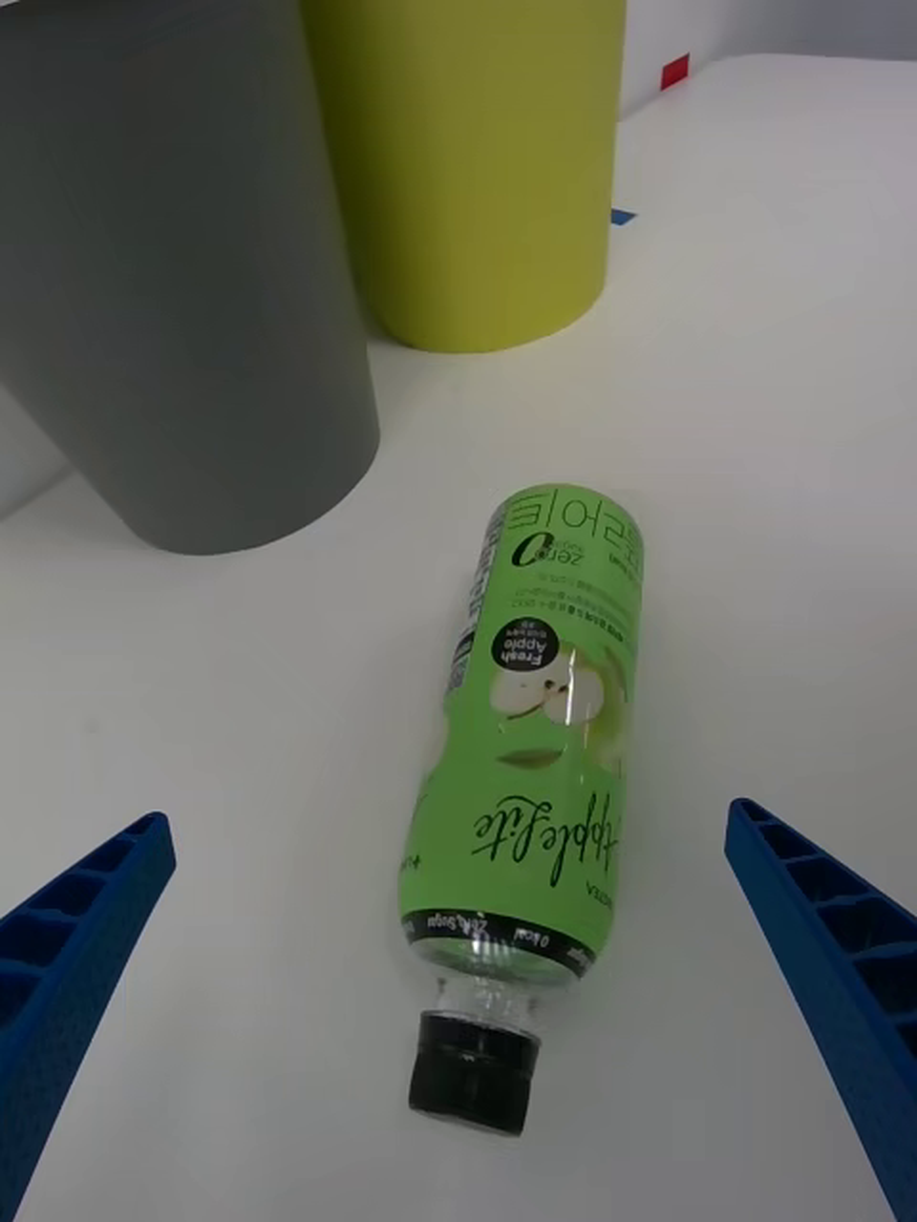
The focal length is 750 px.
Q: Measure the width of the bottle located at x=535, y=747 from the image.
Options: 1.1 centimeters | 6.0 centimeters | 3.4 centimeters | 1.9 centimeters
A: 6.0 centimeters
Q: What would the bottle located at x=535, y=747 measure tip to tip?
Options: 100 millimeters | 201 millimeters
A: 201 millimeters
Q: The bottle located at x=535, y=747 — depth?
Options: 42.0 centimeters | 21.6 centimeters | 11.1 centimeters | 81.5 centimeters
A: 21.6 centimeters
